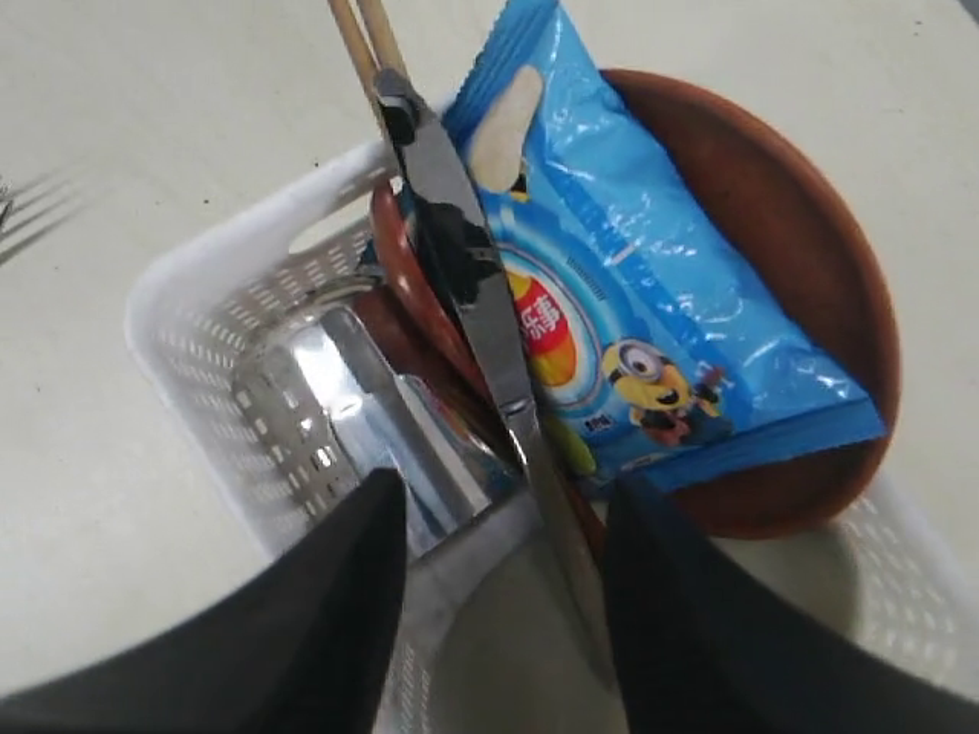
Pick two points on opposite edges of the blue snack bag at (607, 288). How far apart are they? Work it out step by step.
Actual span ≈ 12.7 cm
Endpoints: (457, 98), (747, 466)
Span in pixels = √((747 − 457)² + (466 − 98)²) = 469 px
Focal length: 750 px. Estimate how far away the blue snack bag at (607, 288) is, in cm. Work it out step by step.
Distance from the camera = focal length × actual span ÷ span in pixels = 750 × 12.7 ÷ 469 = 20.3 cm
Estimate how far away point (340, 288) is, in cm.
22.7
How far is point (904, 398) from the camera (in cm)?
30.7
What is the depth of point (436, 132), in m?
0.202
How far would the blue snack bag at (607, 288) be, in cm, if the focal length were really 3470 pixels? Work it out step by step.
Distance from the camera = focal length × actual span ÷ span in pixels = 3470 × 12.7 ÷ 469 = 94.0 cm
